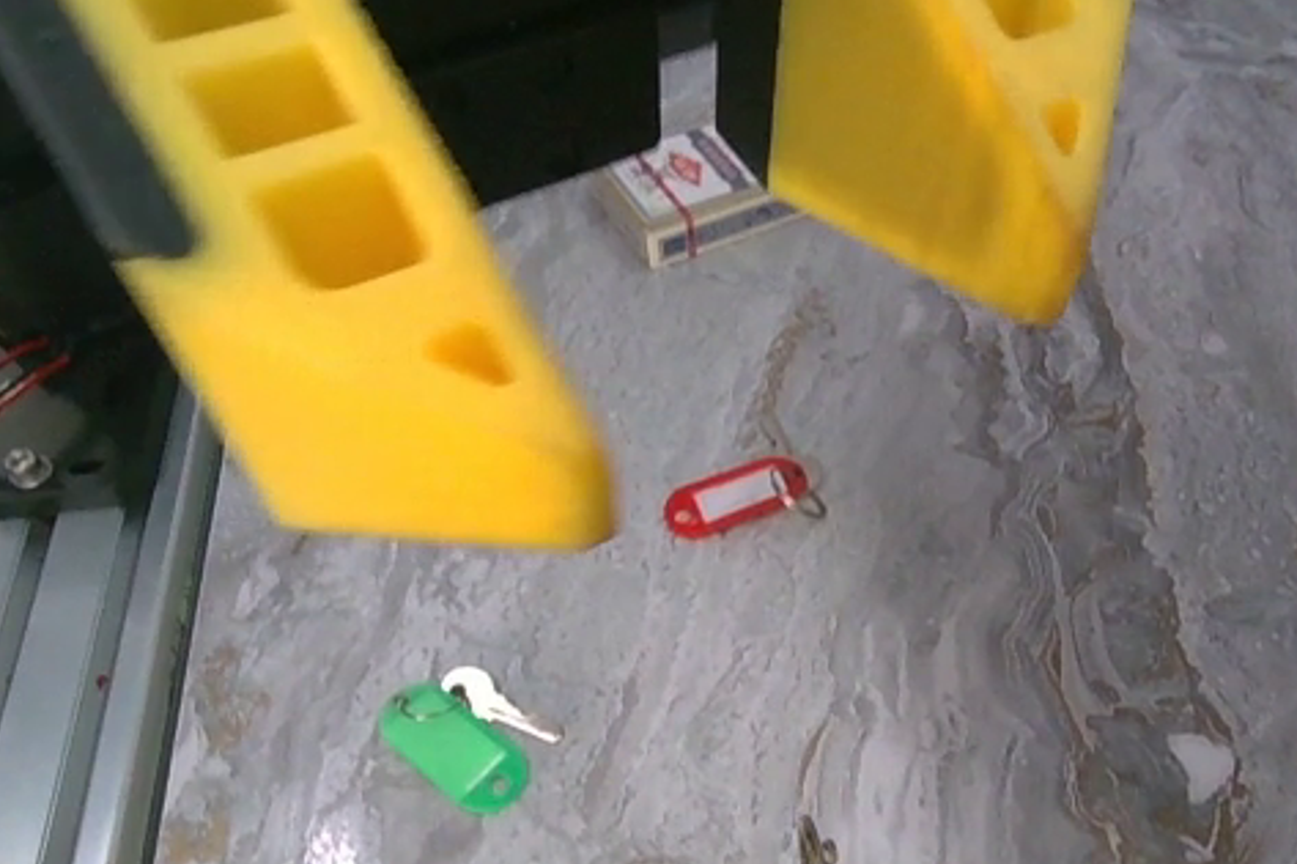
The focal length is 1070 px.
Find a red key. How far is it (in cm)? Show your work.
Pixel: (744, 500)
Opposite edges: (665, 513), (810, 480)
Span in pixels = sqrt((810 - 665)^2 + (513 - 480)^2) = 149 px
True span: about 4.9 cm
Distance = focal length * true span / span in pixels = 1070 * 4.9 / 149 = 35.2 cm
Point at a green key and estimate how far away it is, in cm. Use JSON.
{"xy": [453, 747], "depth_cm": 30.1}
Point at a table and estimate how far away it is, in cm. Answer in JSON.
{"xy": [1246, 341], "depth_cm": 41.0}
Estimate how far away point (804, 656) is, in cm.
32.7
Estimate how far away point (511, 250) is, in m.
0.433
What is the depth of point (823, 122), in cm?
13.6
